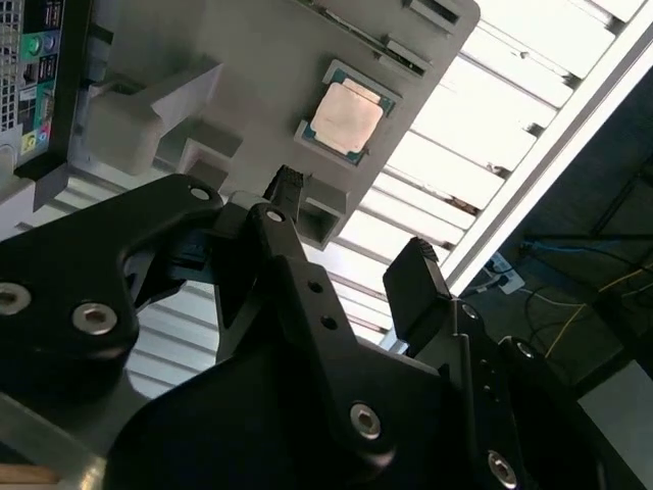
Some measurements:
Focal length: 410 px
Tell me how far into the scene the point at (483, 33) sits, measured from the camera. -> The depth is 278 millimetres.
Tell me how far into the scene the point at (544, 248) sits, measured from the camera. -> The depth is 1248 millimetres.
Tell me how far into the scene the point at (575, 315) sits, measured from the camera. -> The depth is 1448 millimetres.
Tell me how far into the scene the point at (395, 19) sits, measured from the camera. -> The depth is 269 millimetres.
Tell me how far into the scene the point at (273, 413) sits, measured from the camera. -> The depth is 68 millimetres.
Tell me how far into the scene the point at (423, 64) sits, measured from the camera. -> The depth is 263 millimetres.
